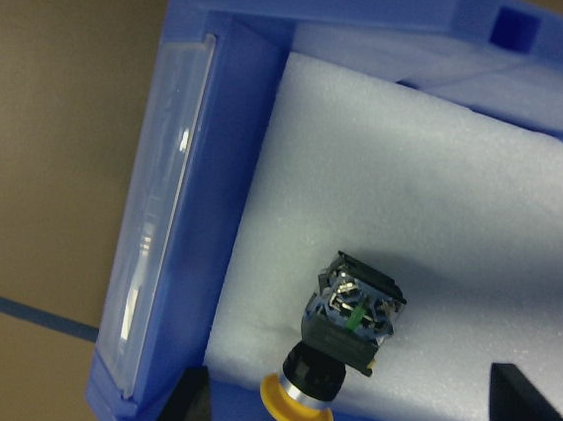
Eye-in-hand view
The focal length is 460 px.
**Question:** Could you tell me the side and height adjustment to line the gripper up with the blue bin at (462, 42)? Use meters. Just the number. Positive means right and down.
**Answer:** +0.026, -0.105

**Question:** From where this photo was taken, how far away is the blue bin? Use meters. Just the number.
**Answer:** 0.115

